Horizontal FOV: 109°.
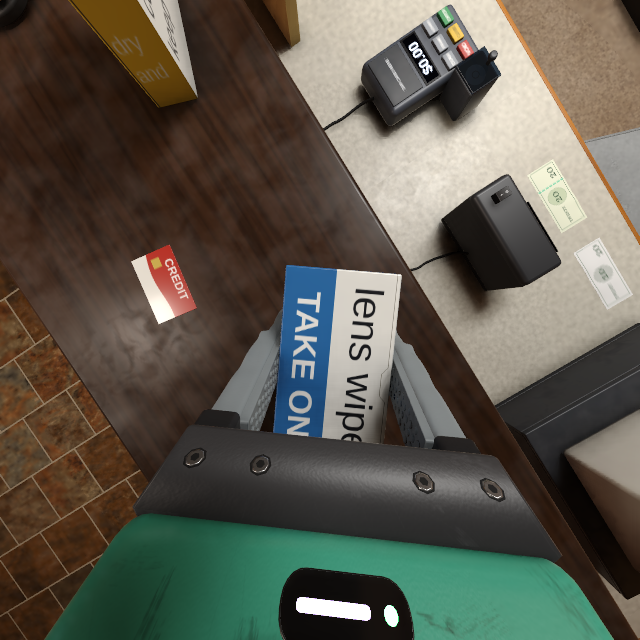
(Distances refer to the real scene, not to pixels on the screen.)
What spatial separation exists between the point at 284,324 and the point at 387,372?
0.056 meters

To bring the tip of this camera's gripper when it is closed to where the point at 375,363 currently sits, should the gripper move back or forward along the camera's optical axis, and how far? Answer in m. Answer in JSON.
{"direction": "back", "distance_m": 0.055}

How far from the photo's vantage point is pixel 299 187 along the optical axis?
0.275 meters

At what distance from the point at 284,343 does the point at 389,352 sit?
52 millimetres

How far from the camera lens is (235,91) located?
272 millimetres

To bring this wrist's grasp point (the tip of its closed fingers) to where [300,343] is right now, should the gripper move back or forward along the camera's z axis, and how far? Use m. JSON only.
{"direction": "back", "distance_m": 0.055}

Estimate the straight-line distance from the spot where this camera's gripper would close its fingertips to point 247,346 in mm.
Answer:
160

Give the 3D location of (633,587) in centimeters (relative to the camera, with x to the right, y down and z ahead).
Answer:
(62.4, 53.2, 45.3)

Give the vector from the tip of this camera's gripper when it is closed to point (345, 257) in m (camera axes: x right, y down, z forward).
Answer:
(0.020, -0.078, 0.110)

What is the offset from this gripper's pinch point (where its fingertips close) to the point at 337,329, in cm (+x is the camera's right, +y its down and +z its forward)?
(-0.2, 0.3, -5.6)

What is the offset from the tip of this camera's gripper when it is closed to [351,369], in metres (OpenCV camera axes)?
(0.005, 0.023, -0.055)

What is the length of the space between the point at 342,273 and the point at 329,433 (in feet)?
0.263

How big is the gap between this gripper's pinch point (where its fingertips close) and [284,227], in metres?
0.168

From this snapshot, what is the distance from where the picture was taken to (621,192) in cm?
83.4

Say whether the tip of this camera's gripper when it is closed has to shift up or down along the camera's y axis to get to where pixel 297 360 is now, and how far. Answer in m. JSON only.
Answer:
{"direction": "down", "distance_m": 0.018}

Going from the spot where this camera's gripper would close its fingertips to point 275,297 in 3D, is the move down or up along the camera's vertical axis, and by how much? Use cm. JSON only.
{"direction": "up", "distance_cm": 3.0}

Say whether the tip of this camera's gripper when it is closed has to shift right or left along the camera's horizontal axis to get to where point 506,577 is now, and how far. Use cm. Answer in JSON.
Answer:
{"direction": "right", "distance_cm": 2.0}

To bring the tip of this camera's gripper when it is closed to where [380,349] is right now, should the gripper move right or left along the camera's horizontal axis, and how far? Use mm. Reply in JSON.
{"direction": "right", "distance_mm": 19}

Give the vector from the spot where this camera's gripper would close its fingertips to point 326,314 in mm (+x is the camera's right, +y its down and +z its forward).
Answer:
(-7, -5, -56)

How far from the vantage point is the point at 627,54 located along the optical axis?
1231 millimetres
